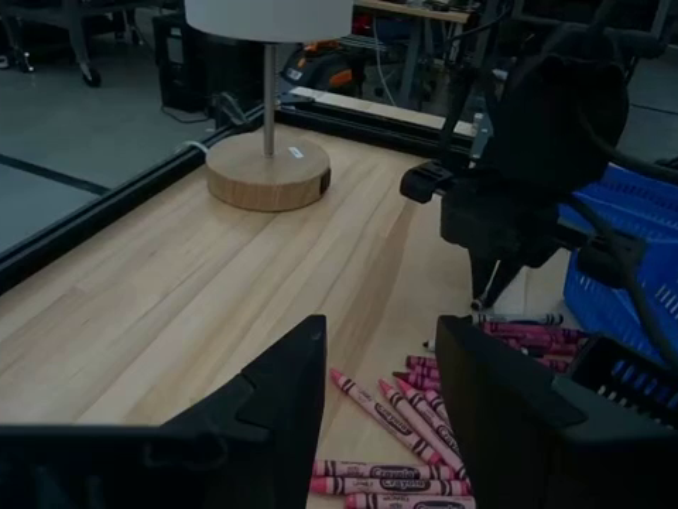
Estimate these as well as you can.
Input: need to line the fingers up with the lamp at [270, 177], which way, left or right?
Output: It's left for the lamp at [270, 177].
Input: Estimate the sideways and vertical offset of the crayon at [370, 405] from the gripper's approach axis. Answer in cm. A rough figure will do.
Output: Shift 1cm to the right and 14cm down.
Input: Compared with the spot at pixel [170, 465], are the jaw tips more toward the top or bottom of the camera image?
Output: The jaw tips are nearer the top of the camera image than the spot at pixel [170, 465].
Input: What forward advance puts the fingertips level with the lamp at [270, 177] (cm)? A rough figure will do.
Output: 39cm or so.
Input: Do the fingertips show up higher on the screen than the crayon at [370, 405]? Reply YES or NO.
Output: YES.
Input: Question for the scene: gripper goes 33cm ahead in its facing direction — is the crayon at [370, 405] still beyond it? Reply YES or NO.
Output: NO
